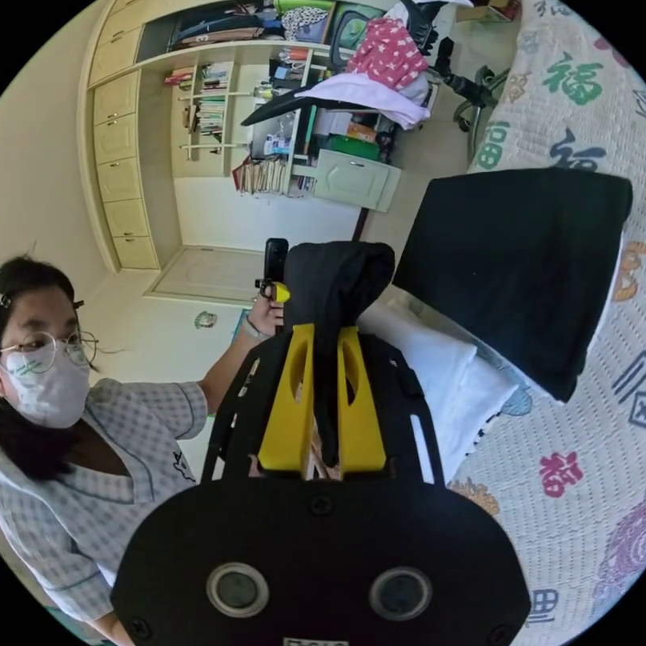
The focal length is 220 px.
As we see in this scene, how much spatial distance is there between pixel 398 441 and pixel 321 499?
0.030 m

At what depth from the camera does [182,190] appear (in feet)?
5.827

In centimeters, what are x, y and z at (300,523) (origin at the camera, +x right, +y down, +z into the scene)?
(-0.5, 4.5, 3.8)

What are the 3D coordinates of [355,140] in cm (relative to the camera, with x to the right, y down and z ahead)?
(21.7, -127.1, 126.9)

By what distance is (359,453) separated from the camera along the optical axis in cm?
5.9

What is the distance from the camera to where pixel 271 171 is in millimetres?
1355

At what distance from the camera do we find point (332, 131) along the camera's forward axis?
1.274 m

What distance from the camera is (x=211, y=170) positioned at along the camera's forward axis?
64.79 inches

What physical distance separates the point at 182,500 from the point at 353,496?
44 millimetres

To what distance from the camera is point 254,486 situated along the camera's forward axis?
46 mm

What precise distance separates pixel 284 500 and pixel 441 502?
39 mm

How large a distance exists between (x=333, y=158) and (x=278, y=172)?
38.4cm

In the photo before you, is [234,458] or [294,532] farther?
[234,458]

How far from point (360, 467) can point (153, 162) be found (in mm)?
2406

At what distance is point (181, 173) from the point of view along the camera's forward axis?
64.79 inches

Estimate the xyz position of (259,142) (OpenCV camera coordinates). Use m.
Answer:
(-0.494, -1.404, 1.401)

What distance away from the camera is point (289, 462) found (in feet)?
0.187

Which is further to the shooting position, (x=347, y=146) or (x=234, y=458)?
(x=347, y=146)

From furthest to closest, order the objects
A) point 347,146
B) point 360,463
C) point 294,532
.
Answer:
point 347,146
point 360,463
point 294,532

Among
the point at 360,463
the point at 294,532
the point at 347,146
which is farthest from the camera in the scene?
the point at 347,146

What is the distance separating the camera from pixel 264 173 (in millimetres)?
1364

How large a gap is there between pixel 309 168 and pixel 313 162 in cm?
6.0
